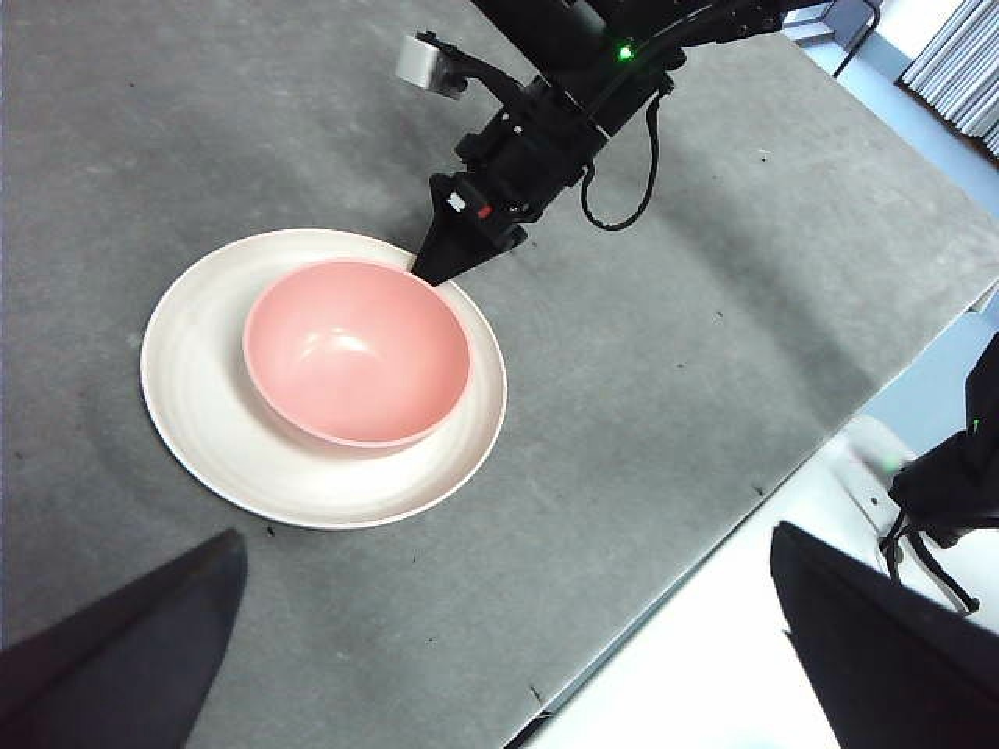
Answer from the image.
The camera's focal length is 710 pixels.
Does the red bowl measure less than 6.8cm from side to side? Yes or no?
=> No.
closer one? the red bowl / the white plate
=> white plate
